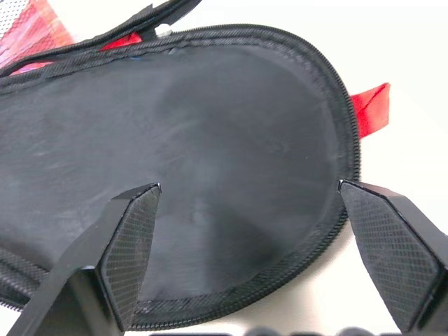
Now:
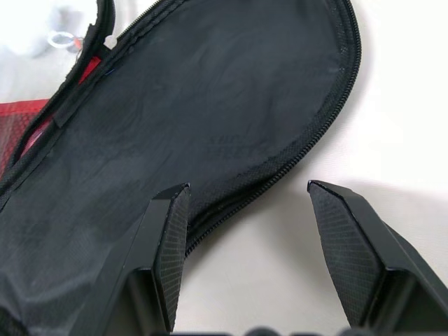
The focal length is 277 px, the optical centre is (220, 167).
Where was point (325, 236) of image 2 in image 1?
on the gripper
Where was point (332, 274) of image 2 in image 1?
on the gripper
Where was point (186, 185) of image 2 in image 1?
on the gripper
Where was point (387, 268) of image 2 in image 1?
on the gripper
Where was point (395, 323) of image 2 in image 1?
on the gripper
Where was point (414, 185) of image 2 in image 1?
out of view
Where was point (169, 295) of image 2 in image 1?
on the gripper
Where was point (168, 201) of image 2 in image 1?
on the gripper
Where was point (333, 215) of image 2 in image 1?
on the gripper
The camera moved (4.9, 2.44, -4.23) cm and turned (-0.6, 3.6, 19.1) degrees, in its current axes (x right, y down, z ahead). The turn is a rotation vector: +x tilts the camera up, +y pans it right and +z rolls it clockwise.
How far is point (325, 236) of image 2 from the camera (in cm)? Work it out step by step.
Same point in image 1: it moves with the camera, so can't triangulate
Depth ≈ 9.2 cm
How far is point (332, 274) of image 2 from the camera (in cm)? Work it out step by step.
Same point in image 1: it moves with the camera, so can't triangulate
Depth ≈ 8.6 cm
